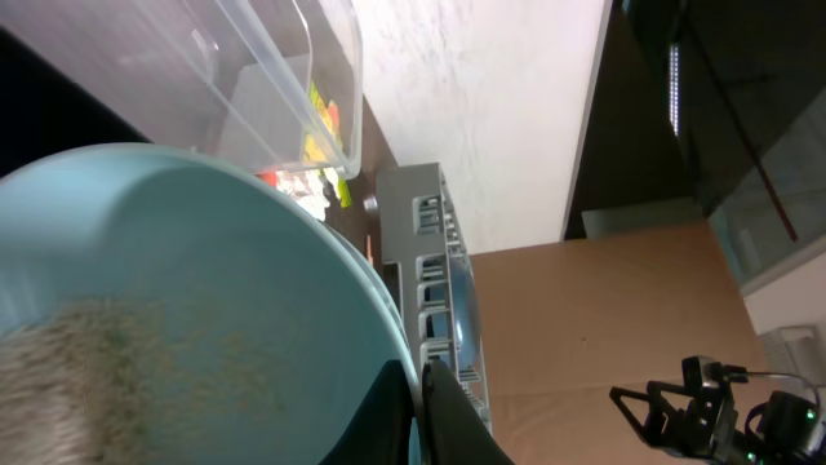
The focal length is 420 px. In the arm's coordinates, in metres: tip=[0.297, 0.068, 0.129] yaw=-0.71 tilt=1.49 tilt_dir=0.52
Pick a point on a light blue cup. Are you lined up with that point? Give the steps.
Light blue cup: at (138, 224)
Where the gripper would land if lowered vertically: (32, 415)
Gap right in the picture ≈ -0.026 m (measured in the arm's xy plane; from this camera angle, the point appears right of the landing spot)
Gap up in the picture ≈ 0.042 m
Picture right, in the arm's axes = (cos(yaw), sin(yaw)) = (cos(-0.71), sin(-0.71)) = (0.758, -0.652)
Picture up, in the arm's axes = (-sin(yaw), cos(yaw)) = (0.652, 0.758)
Move = gap right · picture right + gap up · picture up = -0.026 · (0.758, -0.652) + 0.042 · (0.652, 0.758) = (0.008, 0.049) m
Goal = tip + move = (0.297, 0.068) + (0.008, 0.049) = (0.305, 0.117) m
Distance to move = √(0.008² + 0.049²) = 0.050 m
Lined up (within 0.02 m)? 0.050 ≥ 0.02, so no
